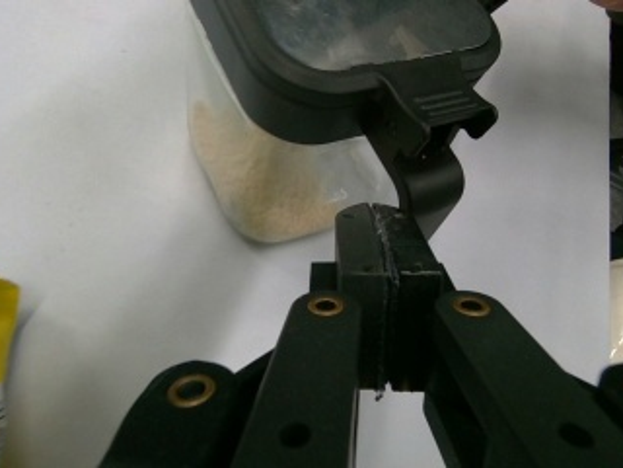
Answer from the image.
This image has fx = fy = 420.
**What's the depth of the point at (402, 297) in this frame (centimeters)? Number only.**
7.8

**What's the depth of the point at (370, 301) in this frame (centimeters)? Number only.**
7.8

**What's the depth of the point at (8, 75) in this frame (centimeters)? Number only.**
17.3

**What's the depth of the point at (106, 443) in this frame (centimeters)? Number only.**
12.7

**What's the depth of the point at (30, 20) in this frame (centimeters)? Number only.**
18.7

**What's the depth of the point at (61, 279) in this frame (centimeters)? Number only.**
14.4

